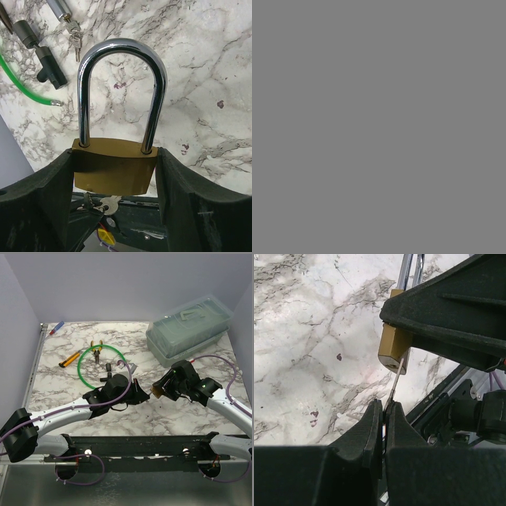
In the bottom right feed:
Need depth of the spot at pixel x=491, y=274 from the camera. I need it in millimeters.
122 mm
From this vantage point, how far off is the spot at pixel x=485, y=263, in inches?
4.9 in
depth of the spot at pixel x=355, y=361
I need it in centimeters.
32.3 cm
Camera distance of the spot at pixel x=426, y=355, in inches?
16.7 in
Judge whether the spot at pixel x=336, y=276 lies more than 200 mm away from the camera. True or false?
true
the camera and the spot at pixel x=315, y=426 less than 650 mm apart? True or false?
true
